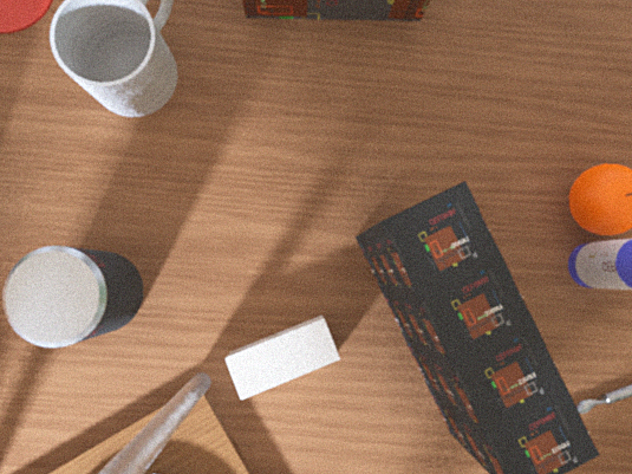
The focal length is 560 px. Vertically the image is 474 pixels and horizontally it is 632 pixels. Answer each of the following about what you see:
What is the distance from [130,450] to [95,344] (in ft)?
0.82

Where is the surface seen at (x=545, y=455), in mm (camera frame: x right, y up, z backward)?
(153, -145, -368)

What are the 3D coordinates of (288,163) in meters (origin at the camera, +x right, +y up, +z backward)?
(-0.026, 0.069, -0.534)

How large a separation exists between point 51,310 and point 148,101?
0.20 metres

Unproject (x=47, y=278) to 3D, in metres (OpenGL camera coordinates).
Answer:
(-0.194, -0.030, -0.411)

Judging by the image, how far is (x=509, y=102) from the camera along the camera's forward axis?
21.48 inches

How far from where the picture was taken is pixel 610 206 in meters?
0.48

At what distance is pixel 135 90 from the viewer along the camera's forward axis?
1.542 feet

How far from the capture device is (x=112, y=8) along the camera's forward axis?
482 millimetres

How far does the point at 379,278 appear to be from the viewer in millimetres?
498

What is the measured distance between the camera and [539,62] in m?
0.55

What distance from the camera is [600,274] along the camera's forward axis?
0.48m

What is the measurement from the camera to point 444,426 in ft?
1.72

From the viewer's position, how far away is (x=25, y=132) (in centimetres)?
52.6
